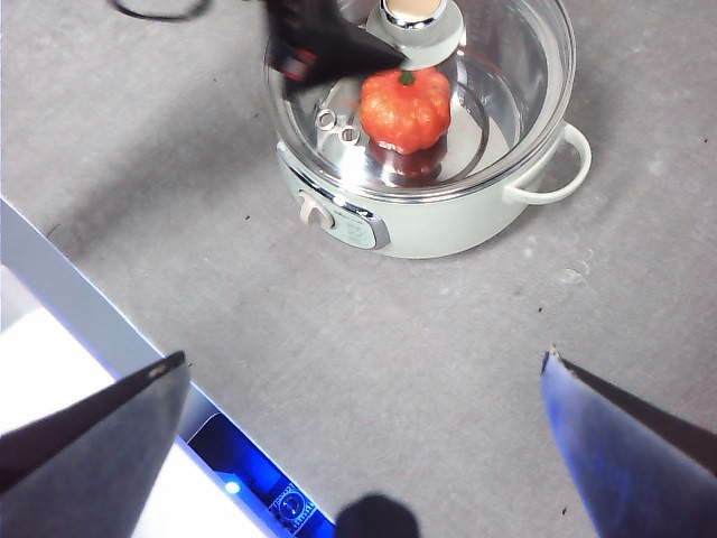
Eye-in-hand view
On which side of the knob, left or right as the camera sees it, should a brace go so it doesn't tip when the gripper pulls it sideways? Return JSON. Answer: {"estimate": "right"}
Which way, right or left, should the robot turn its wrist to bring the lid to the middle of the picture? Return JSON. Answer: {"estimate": "right"}
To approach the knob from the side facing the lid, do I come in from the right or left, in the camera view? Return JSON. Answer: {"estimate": "right"}
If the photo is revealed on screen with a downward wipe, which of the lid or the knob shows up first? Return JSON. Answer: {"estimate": "the lid"}
